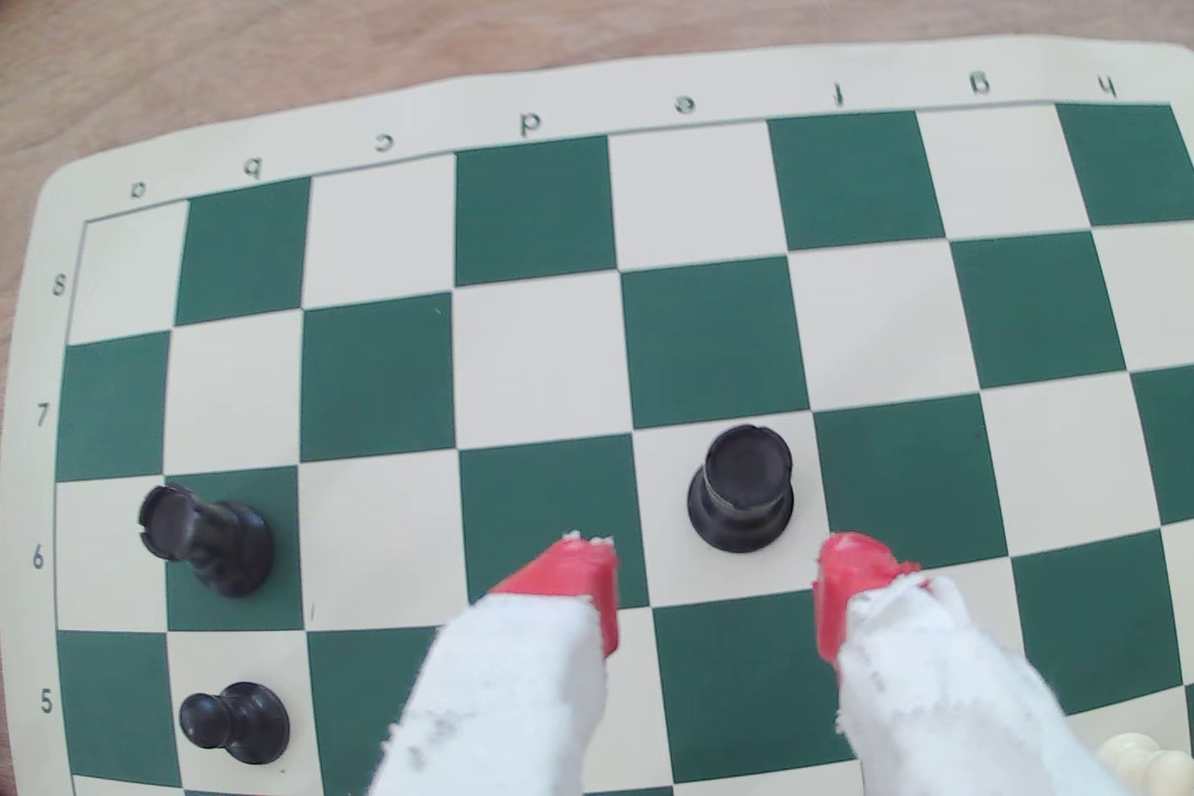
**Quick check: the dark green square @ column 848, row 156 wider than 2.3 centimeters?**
Yes.

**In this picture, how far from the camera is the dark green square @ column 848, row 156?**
24.1 centimeters.

